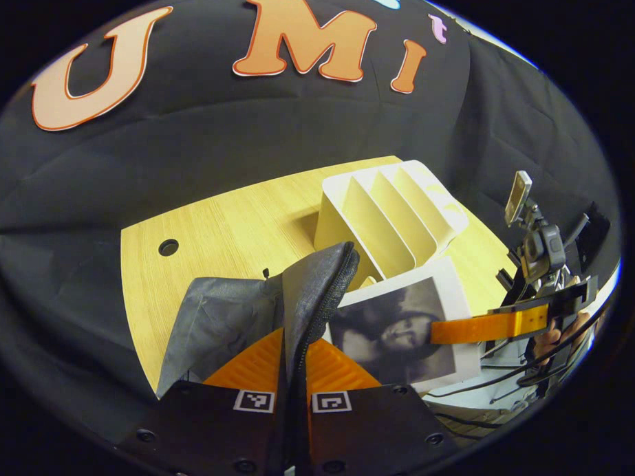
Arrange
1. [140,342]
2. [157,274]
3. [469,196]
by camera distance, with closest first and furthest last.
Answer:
[140,342]
[157,274]
[469,196]

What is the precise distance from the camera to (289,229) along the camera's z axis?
0.552 metres

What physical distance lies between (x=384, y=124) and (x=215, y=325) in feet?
3.002

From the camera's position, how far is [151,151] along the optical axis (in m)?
0.353

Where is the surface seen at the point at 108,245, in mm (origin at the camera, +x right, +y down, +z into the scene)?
(-592, 18, 416)

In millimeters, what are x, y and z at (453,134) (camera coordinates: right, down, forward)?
(869, -722, 1028)

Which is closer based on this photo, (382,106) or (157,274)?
(157,274)

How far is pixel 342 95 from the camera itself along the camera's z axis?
1.781ft

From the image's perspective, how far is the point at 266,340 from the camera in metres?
0.117

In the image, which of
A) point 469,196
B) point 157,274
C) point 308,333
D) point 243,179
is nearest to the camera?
point 308,333

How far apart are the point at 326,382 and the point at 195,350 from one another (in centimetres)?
32.5

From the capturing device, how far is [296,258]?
496mm

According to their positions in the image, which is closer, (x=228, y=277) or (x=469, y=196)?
(x=228, y=277)

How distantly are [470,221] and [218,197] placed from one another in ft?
3.027

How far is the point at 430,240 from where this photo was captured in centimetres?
42.4

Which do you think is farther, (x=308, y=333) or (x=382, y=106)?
(x=382, y=106)

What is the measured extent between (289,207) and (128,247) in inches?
18.32

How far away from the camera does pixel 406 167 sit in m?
0.539

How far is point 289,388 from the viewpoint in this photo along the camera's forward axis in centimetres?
7.3

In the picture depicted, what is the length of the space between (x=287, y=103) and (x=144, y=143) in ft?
1.222

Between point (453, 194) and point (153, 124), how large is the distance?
1455mm

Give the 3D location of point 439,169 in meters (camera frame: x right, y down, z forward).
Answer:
(0.772, -0.479, 1.157)

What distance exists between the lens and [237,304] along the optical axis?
373 mm
